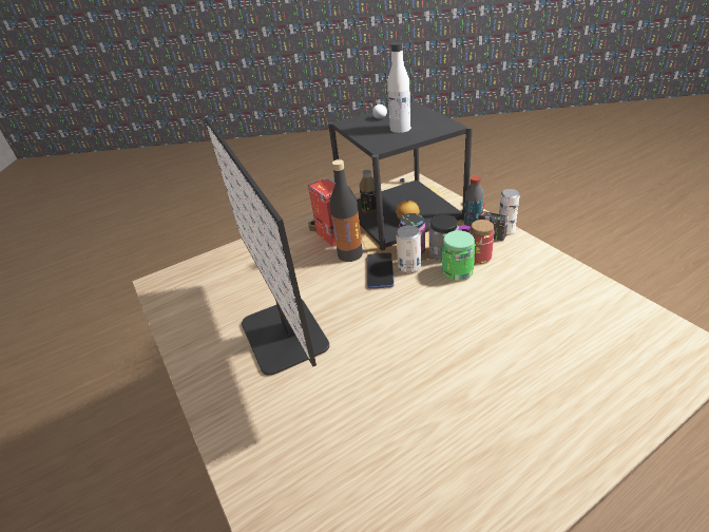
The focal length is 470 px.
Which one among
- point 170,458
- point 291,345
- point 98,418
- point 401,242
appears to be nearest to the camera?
point 291,345

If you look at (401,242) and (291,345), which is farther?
(401,242)

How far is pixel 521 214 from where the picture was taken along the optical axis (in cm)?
275.4

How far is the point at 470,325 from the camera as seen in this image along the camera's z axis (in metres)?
1.130

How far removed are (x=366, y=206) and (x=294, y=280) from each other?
0.821 m

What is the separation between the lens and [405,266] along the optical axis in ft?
4.249

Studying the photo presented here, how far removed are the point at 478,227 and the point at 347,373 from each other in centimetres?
53.7

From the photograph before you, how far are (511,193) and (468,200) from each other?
0.125m

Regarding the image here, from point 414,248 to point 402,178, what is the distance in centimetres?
56.6

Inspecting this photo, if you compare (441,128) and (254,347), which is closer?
(254,347)

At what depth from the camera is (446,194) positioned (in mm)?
1637

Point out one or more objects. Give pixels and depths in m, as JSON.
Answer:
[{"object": "bottle", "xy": [367, 193], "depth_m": 1.508}, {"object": "can", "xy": [510, 208], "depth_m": 1.349}, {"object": "jar", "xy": [458, 255], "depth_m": 1.209}]

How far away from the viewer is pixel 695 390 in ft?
3.024

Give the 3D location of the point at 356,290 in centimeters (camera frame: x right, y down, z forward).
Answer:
(0.5, 6.7, 127.8)

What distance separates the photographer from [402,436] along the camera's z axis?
3.005 feet

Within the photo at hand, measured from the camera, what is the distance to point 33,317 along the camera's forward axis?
8.099 feet

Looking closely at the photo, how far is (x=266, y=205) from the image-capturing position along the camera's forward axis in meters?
0.730

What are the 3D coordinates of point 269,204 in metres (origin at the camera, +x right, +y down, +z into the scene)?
(-0.131, -0.096, 0.730)
